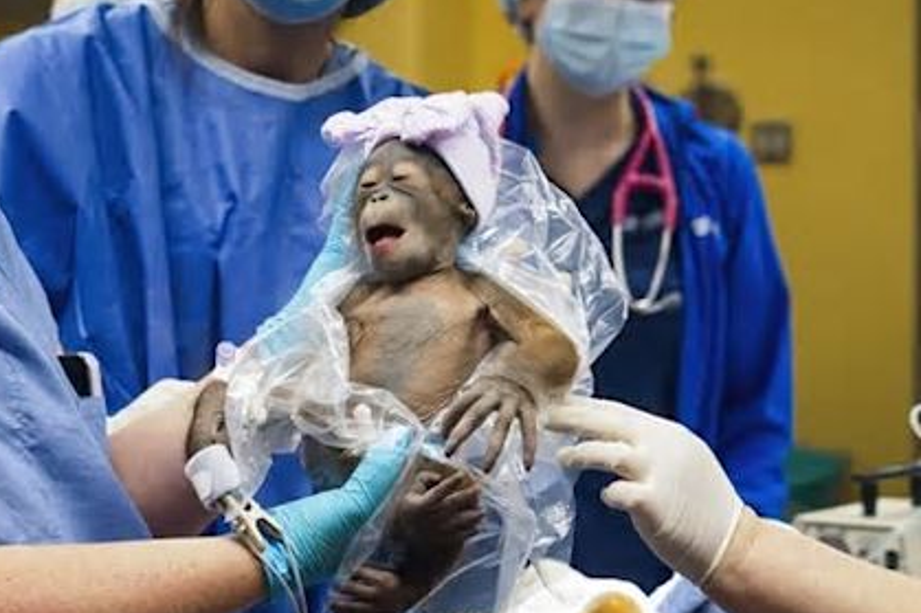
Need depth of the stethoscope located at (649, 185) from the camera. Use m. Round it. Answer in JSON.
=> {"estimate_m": 2.9}
